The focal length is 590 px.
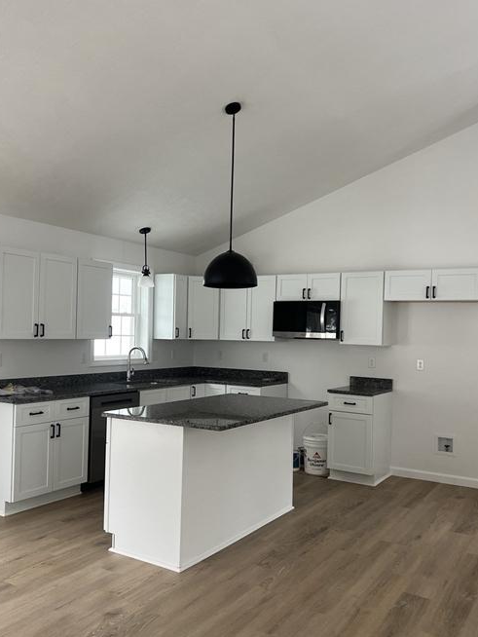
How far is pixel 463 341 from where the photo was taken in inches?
226

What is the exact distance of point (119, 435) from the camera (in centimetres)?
387

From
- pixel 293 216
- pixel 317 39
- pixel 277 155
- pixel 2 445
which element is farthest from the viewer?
pixel 293 216

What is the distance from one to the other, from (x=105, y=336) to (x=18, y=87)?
269 cm

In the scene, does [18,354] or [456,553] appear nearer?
[456,553]

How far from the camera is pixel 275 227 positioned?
273 inches

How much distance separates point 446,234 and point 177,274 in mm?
3073

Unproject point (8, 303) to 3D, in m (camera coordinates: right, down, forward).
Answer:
(-1.86, -0.12, 4.73)

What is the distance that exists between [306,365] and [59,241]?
3.01m

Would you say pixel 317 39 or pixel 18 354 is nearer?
pixel 317 39

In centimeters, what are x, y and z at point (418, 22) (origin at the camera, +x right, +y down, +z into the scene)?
(116, -191, 382)

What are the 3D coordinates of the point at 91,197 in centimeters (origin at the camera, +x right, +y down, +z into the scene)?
(-129, -106, 514)

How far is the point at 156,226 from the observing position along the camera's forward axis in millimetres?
6198

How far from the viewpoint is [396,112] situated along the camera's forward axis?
500 centimetres

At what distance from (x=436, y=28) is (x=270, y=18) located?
4.05 feet

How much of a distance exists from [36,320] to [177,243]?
240 centimetres

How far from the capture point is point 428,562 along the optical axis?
380cm

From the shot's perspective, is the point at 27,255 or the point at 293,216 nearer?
the point at 27,255

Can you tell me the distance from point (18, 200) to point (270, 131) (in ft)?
7.10

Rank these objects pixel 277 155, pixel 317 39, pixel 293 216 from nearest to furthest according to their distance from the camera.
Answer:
pixel 317 39, pixel 277 155, pixel 293 216

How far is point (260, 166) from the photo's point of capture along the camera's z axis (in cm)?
545

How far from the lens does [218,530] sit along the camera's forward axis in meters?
3.92

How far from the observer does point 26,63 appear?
3.29 meters
